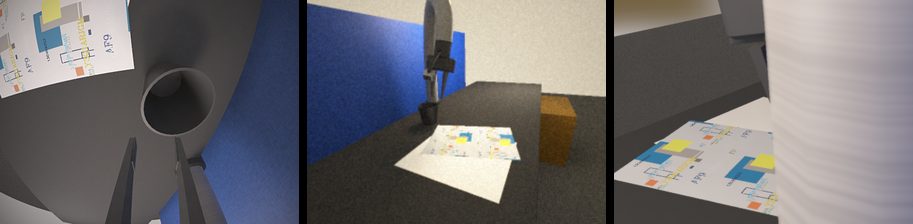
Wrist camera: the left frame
* **the sheet of paper at (57, 25) lateral position vs fingertips:** Left 0.141 m.
* **gripper advance to level with the cup at (176, 98):** 0.099 m.
* **the cup at (176, 98) L/R of the jaws:** Right.
* **the sheet of paper at (57, 25) forward distance from tips along the approach axis:** 0.098 m.
